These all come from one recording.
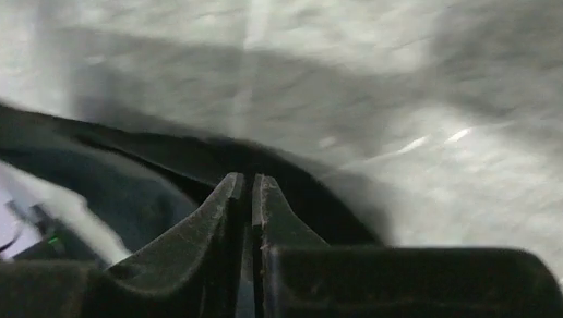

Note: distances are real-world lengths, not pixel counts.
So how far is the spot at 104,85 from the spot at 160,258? approximately 27.4 cm
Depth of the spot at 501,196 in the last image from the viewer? approximately 15.2 cm
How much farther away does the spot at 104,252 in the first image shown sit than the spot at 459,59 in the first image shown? approximately 38.8 cm
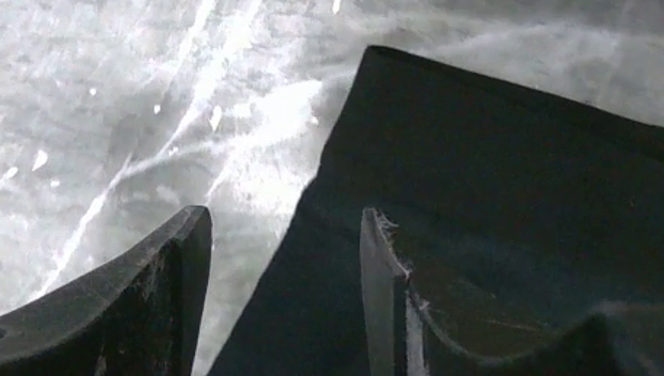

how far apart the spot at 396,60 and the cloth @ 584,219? approximately 7.1 cm
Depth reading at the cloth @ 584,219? approximately 18.7 cm
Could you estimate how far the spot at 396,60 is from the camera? approximately 18.3 cm
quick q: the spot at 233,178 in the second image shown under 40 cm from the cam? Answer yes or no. yes
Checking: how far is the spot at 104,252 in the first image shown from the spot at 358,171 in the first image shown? approximately 41.9 cm
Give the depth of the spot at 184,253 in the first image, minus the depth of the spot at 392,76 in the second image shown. -9.8 cm
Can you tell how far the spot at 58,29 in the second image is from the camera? approximately 19.9 cm
